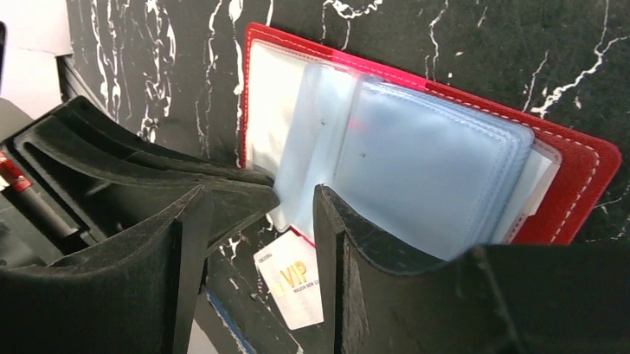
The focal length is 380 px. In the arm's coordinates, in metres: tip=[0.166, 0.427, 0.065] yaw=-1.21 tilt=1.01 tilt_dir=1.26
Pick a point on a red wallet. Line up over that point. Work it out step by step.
Red wallet: pixel (590, 155)
Where the gripper would land: (326, 171)
Offset right in the picture ~ 0.090 m
Offset up in the picture ~ 0.030 m
Picture right, in the arm's axes = (cos(yaw), sin(yaw)) = (cos(-1.21), sin(-1.21)) = (0.353, -0.936)
Picture up, in the arm's axes = (-sin(yaw), cos(yaw)) = (0.936, 0.353)
Move = offset right * picture right + offset up * picture up = 0.090 * (0.353, -0.936) + 0.030 * (0.936, 0.353) = (0.060, -0.074) m
New position = tip + move = (0.166, 0.427) + (0.060, -0.074) = (0.226, 0.353) m
Distance to move = sqrt(0.060**2 + (-0.074)**2) = 0.095 m
Lined up to begin with (within 0.02 m)? 0.095 >= 0.02, so no
